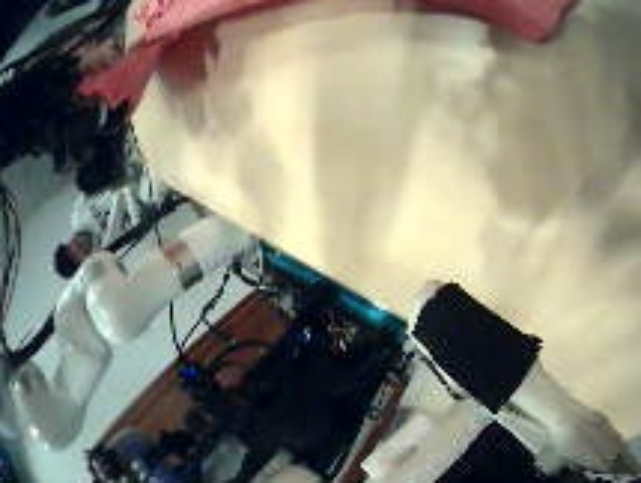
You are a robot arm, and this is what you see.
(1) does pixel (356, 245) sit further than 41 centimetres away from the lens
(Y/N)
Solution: N
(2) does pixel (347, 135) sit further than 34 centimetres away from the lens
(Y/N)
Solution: N
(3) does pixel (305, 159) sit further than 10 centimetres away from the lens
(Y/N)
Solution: Y
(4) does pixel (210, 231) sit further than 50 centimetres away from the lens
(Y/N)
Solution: N
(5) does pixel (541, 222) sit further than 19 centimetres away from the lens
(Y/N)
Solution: N
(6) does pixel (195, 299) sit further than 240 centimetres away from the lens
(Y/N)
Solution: N
